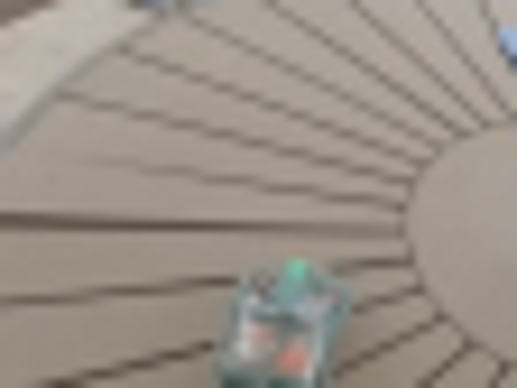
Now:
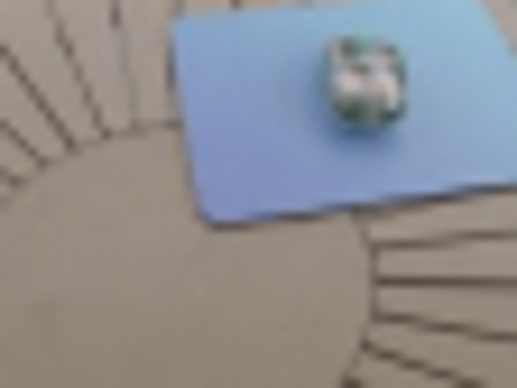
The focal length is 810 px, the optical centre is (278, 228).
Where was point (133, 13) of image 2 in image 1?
[455, 23]
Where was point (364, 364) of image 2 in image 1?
out of view
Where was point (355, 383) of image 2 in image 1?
out of view
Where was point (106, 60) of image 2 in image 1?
[449, 62]
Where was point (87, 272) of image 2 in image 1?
out of view
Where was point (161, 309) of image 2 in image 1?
out of view
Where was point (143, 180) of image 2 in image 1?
out of view
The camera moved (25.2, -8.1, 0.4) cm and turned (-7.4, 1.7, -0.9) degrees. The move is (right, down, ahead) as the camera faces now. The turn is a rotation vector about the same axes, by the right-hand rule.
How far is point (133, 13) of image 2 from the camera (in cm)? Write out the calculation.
Same point in image 1: (455, 23)
Lens distortion: too large to triangulate
Depth ≈ 63.8 cm
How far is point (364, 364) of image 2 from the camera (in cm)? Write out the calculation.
Same point in image 1: out of view, so can't triangulate
Depth ≈ 43.8 cm
